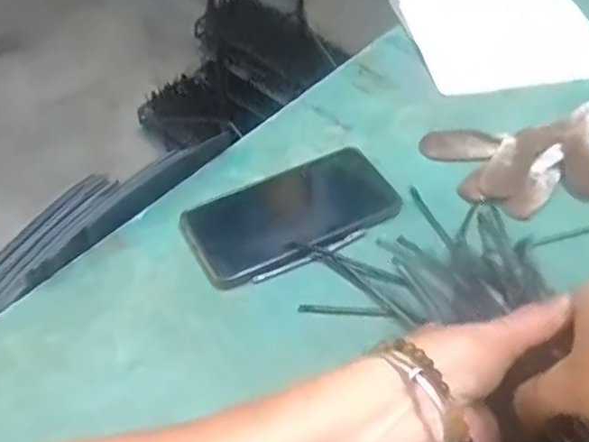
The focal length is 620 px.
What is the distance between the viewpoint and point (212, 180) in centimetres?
49.8

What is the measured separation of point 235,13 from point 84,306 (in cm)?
106.1

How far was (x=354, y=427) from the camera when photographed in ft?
0.823

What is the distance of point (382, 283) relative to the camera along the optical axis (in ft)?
1.496

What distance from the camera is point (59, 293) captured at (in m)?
0.426

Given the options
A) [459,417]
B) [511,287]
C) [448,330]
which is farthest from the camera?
[511,287]

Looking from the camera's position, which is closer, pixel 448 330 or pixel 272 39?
pixel 448 330

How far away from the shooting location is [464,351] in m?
0.282

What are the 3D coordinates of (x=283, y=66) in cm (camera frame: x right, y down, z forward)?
(-2.4, -34.6, 138.0)

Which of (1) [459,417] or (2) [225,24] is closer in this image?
(1) [459,417]

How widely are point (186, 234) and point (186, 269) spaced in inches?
1.29

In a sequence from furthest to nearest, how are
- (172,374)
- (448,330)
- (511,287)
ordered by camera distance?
(172,374) → (511,287) → (448,330)

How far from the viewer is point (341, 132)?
0.557 meters

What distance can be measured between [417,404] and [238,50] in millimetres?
1228

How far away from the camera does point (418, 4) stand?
63.9 centimetres

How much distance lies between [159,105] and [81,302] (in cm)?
102.9

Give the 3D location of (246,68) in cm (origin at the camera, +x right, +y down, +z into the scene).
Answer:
(-10.8, -34.6, 139.5)

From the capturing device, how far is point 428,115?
578mm

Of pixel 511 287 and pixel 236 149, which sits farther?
pixel 236 149

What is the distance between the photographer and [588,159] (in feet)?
1.684

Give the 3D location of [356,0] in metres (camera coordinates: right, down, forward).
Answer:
(0.125, -0.444, 1.241)

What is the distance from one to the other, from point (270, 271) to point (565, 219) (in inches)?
9.62

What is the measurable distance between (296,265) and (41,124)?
1067mm
